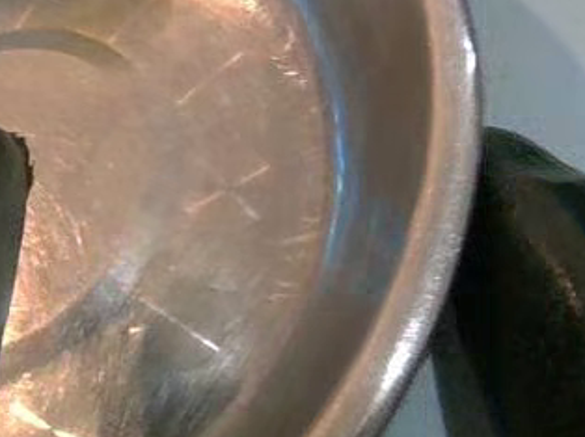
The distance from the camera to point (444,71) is 8.5 centimetres.
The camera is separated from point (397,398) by 7.0 centimetres.
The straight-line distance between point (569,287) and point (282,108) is 6.5 centimetres.
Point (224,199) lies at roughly 12.0 centimetres from the camera.
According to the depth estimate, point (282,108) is 12.5 centimetres from the camera.
